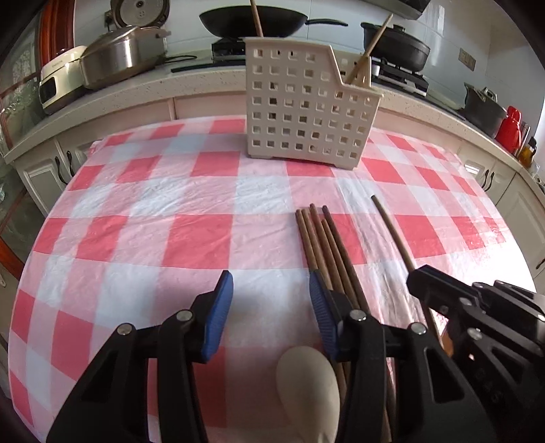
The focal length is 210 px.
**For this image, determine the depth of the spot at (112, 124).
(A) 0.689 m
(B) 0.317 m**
(B) 0.317 m

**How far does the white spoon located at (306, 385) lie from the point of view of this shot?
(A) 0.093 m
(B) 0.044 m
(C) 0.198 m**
(A) 0.093 m

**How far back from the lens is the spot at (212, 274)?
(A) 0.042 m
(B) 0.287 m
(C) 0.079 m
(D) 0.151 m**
(D) 0.151 m

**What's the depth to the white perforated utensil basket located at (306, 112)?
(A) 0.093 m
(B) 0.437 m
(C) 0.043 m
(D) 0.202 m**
(D) 0.202 m

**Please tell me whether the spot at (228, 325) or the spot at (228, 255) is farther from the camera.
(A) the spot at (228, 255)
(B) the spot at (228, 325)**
(A) the spot at (228, 255)

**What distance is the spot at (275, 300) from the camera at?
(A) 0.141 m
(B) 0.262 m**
(A) 0.141 m

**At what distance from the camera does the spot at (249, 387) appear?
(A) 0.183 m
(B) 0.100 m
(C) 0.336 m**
(B) 0.100 m

